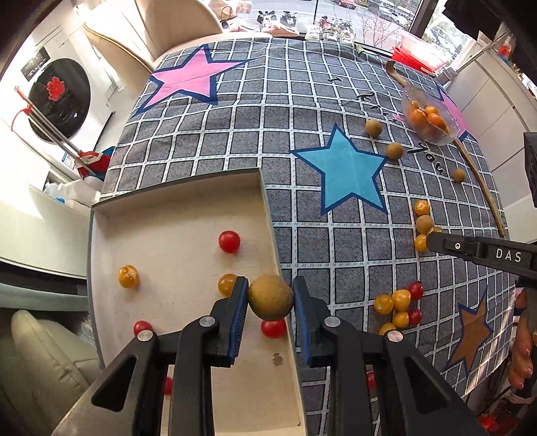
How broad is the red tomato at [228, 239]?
approx. 2 cm

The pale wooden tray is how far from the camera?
approx. 21 cm

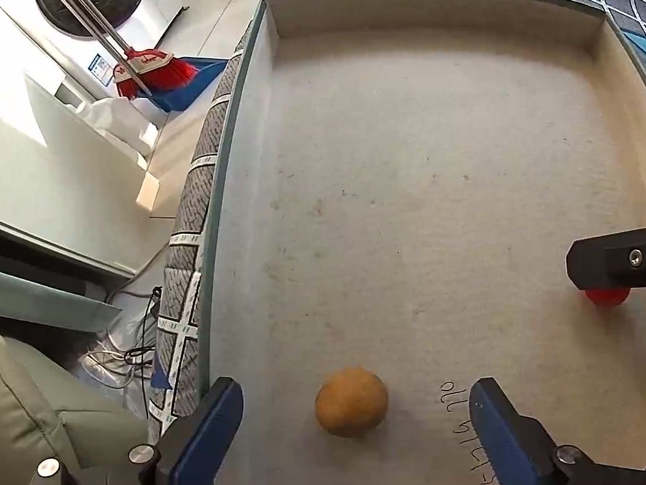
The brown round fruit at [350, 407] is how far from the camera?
approx. 11 cm

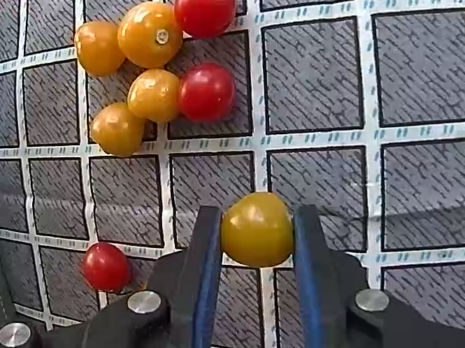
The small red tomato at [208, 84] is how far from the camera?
approx. 14 cm

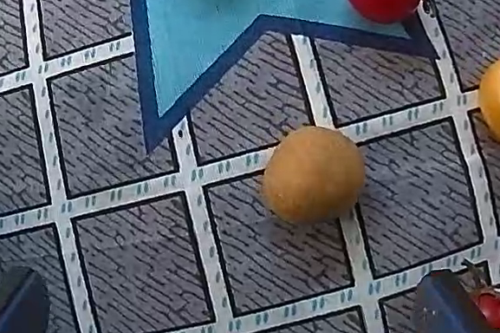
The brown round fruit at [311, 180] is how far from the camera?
approx. 13 cm

